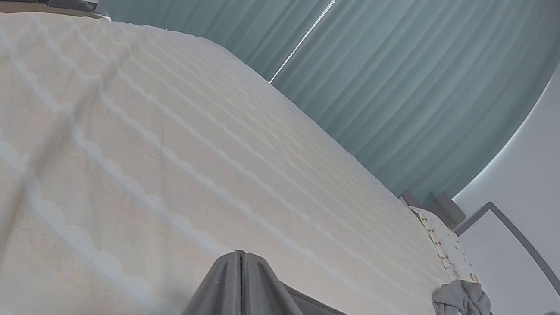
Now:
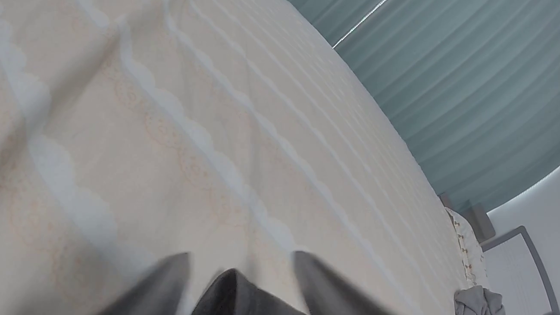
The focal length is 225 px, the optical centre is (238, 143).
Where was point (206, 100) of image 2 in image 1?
[118, 217]
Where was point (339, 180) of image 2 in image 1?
[271, 245]
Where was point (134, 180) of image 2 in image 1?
out of view
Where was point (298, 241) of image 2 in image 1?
out of view
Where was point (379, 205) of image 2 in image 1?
[322, 249]
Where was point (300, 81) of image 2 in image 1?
[227, 144]
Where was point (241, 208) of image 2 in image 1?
out of view
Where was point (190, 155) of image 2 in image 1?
[106, 282]
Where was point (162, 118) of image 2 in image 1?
[78, 252]
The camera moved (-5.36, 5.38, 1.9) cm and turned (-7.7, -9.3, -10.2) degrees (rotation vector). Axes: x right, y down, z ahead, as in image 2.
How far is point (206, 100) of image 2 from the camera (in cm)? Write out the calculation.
In image 1: (118, 217)
Lens distortion: too large to triangulate
Estimated depth: about 16.9 cm
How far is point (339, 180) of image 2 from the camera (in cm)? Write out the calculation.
In image 1: (271, 245)
Lens distortion: too large to triangulate
Estimated depth: about 24.2 cm
